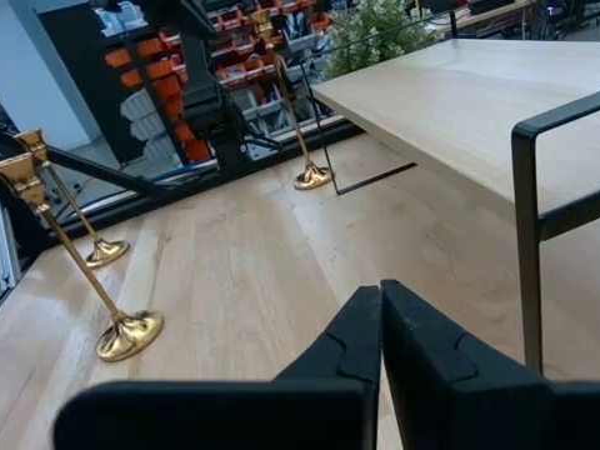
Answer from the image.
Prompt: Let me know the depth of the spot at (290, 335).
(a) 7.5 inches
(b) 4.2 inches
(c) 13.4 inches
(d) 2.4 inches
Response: c

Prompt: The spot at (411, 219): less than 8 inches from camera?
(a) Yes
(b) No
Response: b

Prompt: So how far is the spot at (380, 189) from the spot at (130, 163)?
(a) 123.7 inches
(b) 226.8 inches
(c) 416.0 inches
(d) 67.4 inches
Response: a

